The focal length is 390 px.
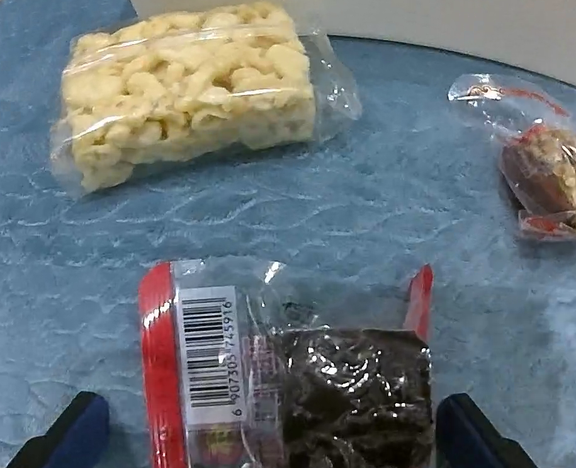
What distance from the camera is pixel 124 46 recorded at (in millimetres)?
119

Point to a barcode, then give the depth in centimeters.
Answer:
(210, 351), 10.5 centimeters

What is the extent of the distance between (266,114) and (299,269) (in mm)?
49

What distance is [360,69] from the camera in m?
0.156

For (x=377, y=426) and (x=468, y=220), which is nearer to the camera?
(x=377, y=426)

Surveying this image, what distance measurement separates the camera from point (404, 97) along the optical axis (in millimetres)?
151

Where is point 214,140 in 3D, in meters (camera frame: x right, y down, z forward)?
(-0.023, -0.031, 0.121)

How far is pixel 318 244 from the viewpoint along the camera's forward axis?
121mm

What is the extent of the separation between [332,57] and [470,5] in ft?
0.254

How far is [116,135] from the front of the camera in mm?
108

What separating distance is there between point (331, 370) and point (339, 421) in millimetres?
13

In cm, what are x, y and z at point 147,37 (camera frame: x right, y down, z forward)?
(-4.9, -7.3, 12.1)

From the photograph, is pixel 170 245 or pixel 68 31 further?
pixel 68 31

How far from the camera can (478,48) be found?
0.163m

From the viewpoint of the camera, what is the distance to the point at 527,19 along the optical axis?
13.7 cm

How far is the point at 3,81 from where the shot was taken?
15.5cm

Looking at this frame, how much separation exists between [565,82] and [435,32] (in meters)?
0.096

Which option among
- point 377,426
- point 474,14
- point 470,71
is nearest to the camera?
point 377,426
